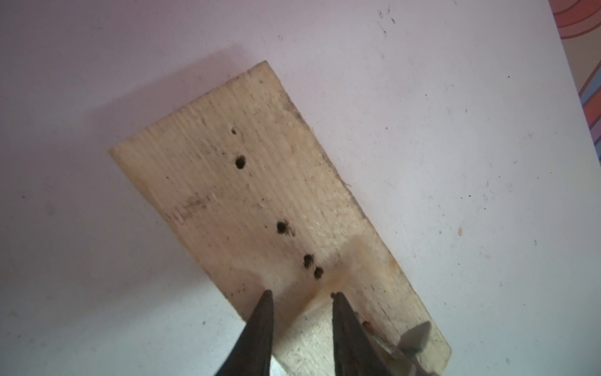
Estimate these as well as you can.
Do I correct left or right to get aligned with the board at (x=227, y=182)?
Left
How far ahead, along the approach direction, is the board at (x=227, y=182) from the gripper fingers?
1 in
